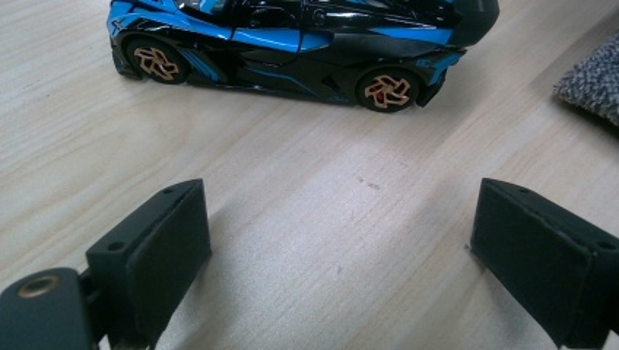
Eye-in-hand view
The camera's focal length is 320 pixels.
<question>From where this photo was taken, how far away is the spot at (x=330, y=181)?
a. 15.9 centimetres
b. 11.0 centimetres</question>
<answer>b. 11.0 centimetres</answer>
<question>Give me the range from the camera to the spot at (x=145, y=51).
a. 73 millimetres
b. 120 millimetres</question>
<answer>b. 120 millimetres</answer>
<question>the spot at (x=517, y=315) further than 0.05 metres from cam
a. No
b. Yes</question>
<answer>b. Yes</answer>
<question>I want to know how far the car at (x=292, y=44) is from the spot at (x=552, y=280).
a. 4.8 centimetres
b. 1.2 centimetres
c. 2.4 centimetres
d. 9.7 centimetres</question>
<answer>d. 9.7 centimetres</answer>
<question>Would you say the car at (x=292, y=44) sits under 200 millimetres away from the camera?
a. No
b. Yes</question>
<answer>b. Yes</answer>
